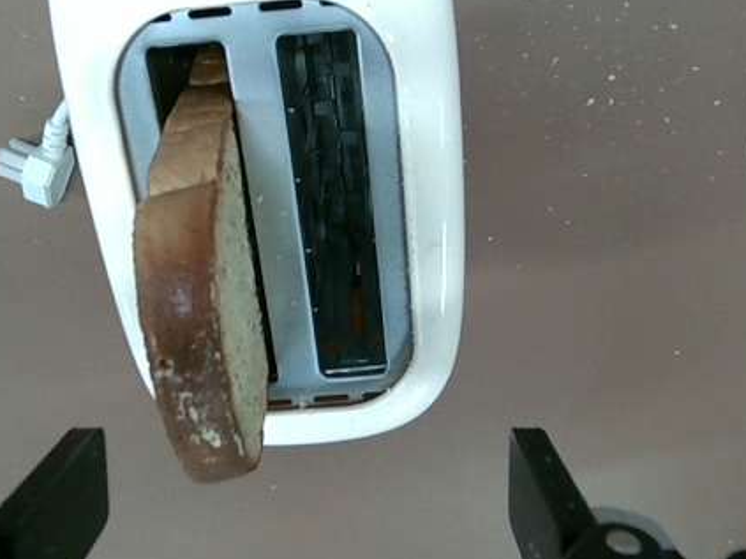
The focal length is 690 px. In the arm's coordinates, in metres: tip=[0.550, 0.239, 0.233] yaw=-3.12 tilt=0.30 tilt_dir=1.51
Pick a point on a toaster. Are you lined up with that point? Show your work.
Toaster: pixel (251, 106)
Going straight down, the gripper lands at: (330, 255)
Error right in the image ~ -0.024 m
Error up in the image ~ 0.060 m
Image right, in the arm's axes = (cos(yaw), sin(yaw)) = (cos(-3.12), sin(-3.12)) = (-1.000, -0.022)
Image up, in the arm's axes = (-sin(yaw), cos(yaw)) = (0.022, -1.000)
Move = error right * image right + error up * image up = -0.024 * (-1.000, -0.022) + 0.060 * (0.022, -1.000) = (0.025, -0.059) m
Target = tip + move = (0.550, 0.239) + (0.025, -0.059) = (0.575, 0.180) m
Distance to move = sqrt(0.025**2 + (-0.059)**2) = 0.064 m
Lined up (within 0.02 m)? 0.064 >= 0.02, so no
